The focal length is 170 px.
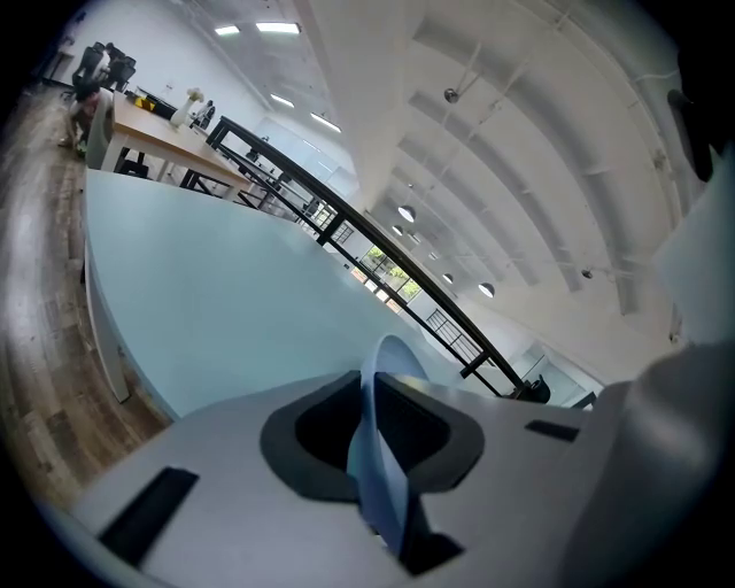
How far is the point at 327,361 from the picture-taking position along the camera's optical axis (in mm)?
236

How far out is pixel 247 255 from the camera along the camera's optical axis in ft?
0.922

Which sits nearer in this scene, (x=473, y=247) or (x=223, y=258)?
(x=223, y=258)

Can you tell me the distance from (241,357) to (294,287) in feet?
0.671

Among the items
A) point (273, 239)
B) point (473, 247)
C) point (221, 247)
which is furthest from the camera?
point (473, 247)

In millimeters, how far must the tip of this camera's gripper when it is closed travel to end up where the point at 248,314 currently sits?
176

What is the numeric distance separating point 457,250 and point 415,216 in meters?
2.778

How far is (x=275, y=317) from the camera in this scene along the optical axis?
0.731 feet

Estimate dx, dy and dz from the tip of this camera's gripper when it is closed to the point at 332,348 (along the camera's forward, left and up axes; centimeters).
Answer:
(15.9, 6.5, -4.5)

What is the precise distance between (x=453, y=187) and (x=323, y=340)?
207.02 inches

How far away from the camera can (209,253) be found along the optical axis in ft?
0.664

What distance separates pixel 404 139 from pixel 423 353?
17.069 feet

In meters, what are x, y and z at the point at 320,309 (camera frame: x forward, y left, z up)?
(0.345, 0.096, -0.044)

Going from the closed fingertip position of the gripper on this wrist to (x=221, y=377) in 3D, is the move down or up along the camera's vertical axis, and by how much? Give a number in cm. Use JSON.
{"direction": "down", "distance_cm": 2.2}

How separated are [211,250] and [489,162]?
4214 millimetres

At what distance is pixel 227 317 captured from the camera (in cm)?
16.0

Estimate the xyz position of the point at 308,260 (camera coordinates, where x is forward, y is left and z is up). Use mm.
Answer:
(524, 187, 88)

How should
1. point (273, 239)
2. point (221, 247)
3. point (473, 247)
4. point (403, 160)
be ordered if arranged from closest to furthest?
point (221, 247)
point (273, 239)
point (403, 160)
point (473, 247)

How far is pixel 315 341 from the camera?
0.251 metres

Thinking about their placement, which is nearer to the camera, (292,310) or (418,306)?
(292,310)

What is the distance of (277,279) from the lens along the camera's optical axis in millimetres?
304

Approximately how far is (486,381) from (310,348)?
59.02 inches

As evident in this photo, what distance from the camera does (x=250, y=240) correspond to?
33.0 centimetres

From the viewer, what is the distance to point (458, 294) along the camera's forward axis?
6754 millimetres

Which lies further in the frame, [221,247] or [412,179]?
[412,179]

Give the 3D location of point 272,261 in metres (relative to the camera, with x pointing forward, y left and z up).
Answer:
(0.343, 0.204, 0.058)

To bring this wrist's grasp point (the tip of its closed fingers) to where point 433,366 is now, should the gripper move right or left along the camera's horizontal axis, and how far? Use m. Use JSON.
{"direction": "right", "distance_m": 0.239}
